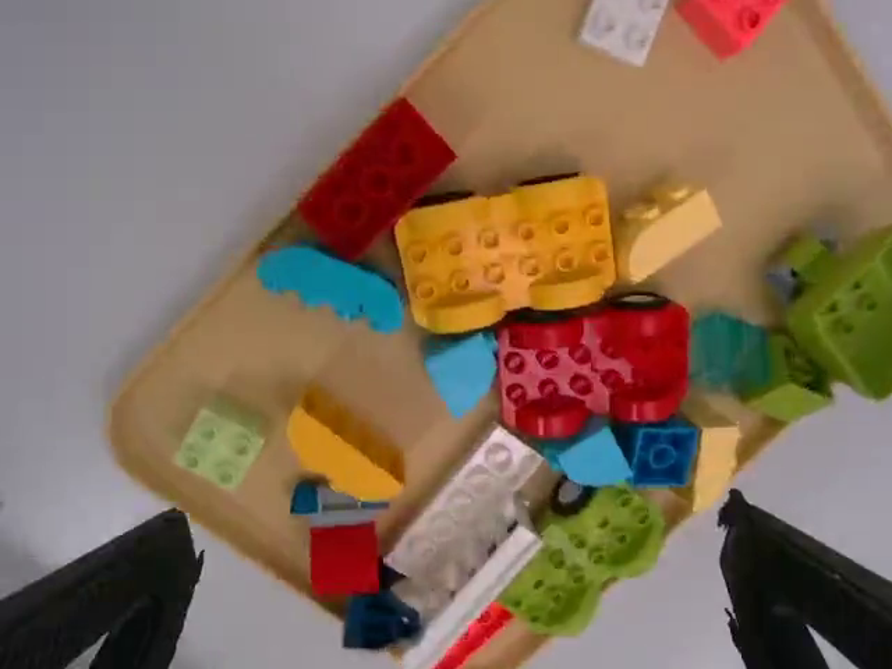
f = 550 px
left or right of the jaws: the pale yellow brick near <669, 234>

Right

Depth estimate for the orange-yellow curved brick near <342, 449>, please. (in metres)

0.247 m

how far till the fingertips are even with the pale yellow brick near <669, 234>
(in metres)

0.167 m

In the wrist cam, what up/down offset separates the end effector's pointing axis from the pale yellow brick near <669, 234> in metres?

0.008 m up

How far left or right of the fingertips is the orange-yellow curved brick near <342, 449> in metres?

0.053 m to the left

